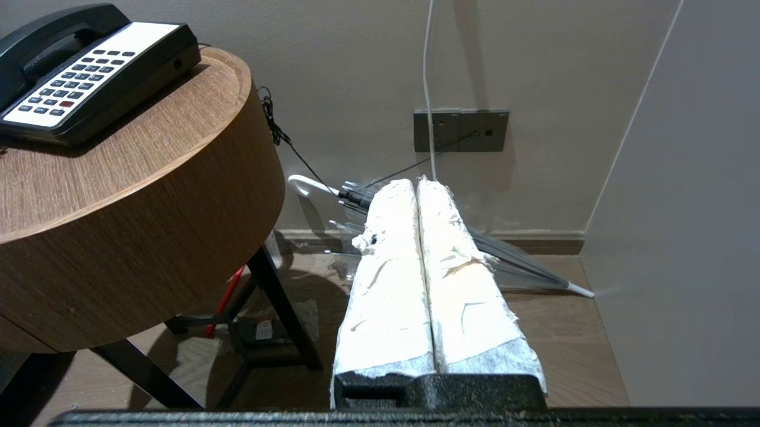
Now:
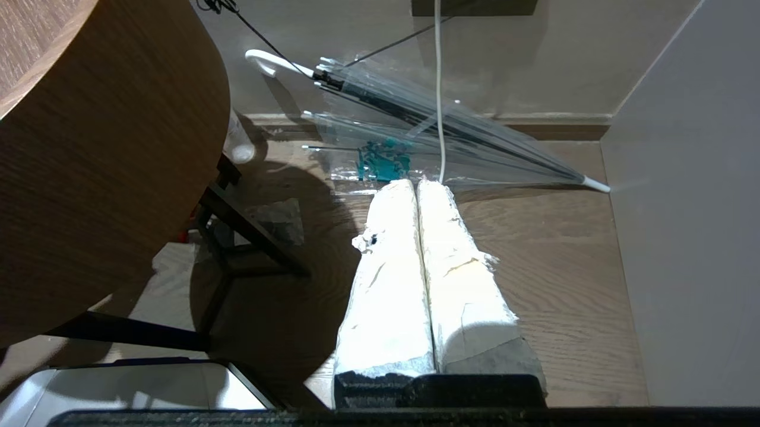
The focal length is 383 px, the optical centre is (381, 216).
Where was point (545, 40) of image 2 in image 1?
[516, 170]
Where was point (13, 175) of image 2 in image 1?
[175, 196]
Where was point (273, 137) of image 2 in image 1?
[299, 250]
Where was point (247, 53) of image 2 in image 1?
[290, 177]
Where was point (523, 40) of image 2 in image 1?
[499, 169]
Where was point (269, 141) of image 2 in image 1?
[295, 254]
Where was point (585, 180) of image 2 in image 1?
[570, 285]
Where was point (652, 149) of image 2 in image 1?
[616, 252]
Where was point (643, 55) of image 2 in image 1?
[594, 181]
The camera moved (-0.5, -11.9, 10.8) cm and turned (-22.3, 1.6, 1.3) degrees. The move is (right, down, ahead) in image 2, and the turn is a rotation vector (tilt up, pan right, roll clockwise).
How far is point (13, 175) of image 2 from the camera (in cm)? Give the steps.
Same point in image 1: (175, 196)
Lens distortion: small
Without the rotation = (175, 196) rotated by (22.3, -1.6, -1.3) degrees = (136, 39)
Disparity in y = 39 - 175 = -136 px
Pixels from centre = 39 - 216 = -177 px
Depth = (focal length · move down - pixels from centre · move ahead) / disparity = (383 · (-11.9) - (-177) · 10.8) / (-136) = (-4557.7 - (-1911.6)) / (-136) = -2646.1 / (-136) = 19.5 cm
